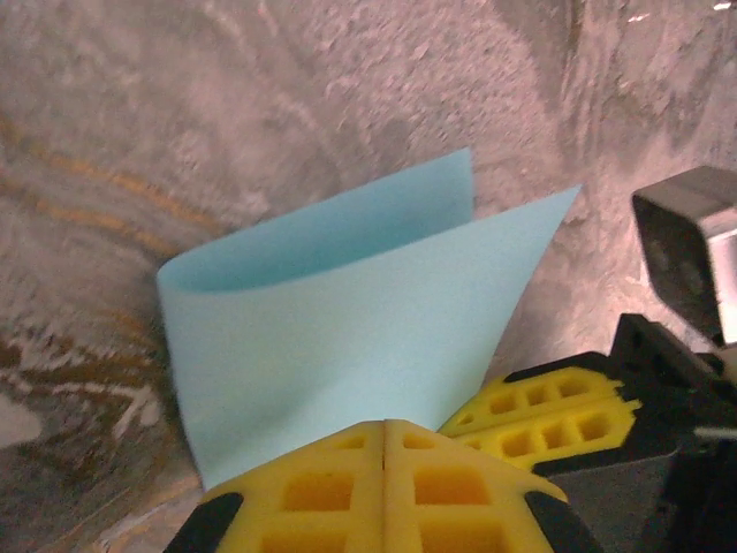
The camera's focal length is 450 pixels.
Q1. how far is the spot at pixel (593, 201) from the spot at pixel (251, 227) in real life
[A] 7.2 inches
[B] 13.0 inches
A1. A

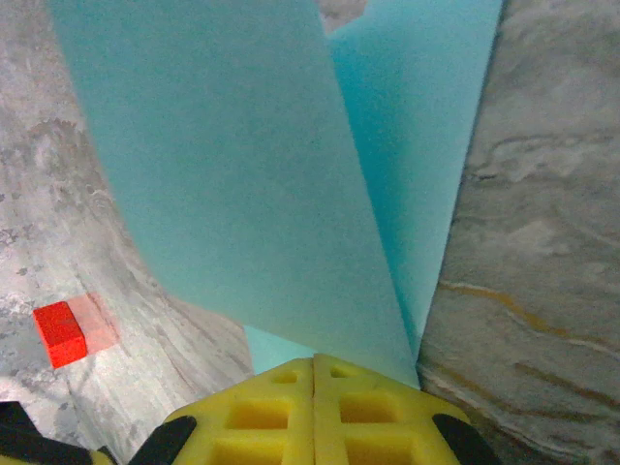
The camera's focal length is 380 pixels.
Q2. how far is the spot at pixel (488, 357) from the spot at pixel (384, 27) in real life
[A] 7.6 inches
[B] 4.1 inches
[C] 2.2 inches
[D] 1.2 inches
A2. C

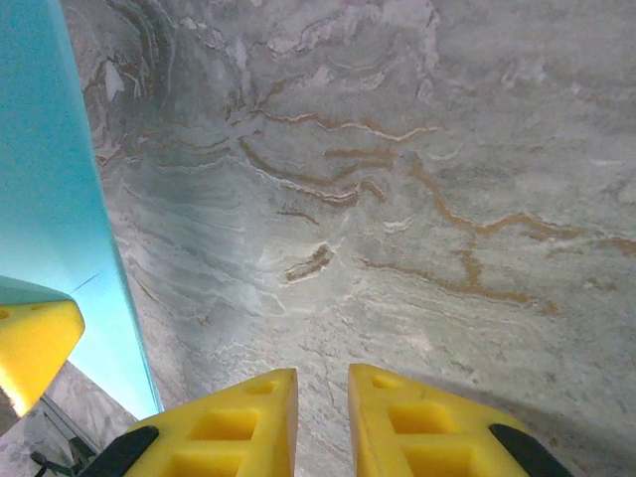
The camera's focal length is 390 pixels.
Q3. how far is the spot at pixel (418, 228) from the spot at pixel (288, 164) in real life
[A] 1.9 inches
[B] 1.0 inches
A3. A

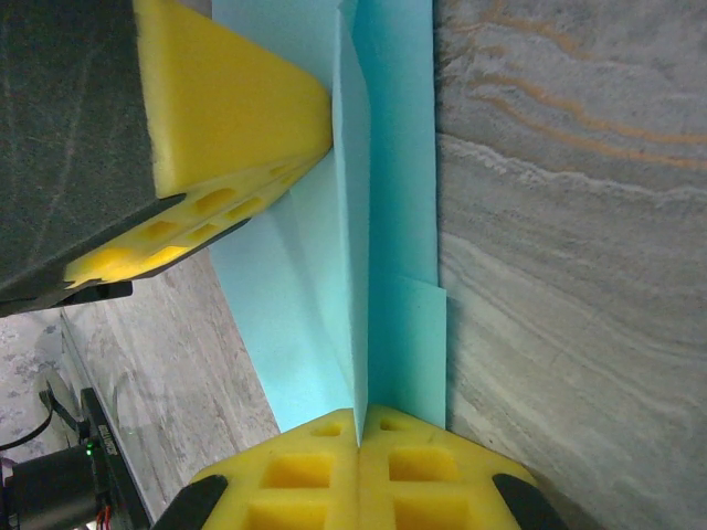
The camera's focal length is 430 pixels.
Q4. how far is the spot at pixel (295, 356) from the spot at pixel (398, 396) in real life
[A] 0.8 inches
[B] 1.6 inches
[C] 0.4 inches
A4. B

